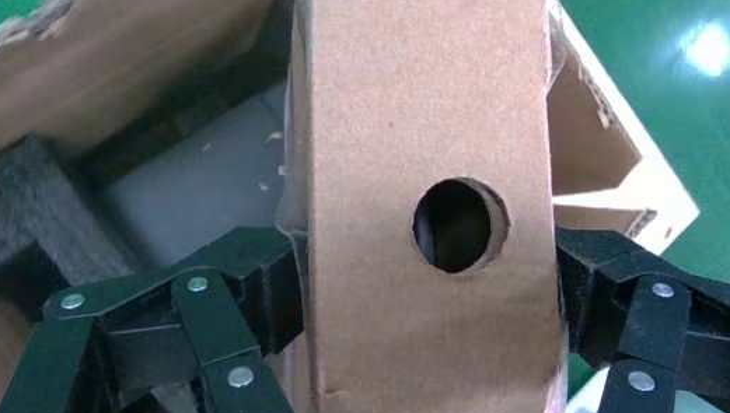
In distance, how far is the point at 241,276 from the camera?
116 millimetres

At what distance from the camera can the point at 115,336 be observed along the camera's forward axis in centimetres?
10.4

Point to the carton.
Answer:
(140, 49)

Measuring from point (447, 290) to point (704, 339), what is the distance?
0.151ft

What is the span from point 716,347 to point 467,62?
70 mm

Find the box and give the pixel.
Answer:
(421, 49)

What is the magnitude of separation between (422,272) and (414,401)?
0.025m

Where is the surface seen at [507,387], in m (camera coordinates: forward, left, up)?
(0.122, -0.028, -0.036)

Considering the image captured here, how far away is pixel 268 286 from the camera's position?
0.122 m

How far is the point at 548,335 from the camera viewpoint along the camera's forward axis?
0.124m

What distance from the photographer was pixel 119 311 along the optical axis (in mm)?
106

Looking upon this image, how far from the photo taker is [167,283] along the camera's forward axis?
0.113m

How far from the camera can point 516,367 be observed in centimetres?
12.2

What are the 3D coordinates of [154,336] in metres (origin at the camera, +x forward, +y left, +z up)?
(0.106, 0.036, -0.022)

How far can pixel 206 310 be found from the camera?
10.3 cm
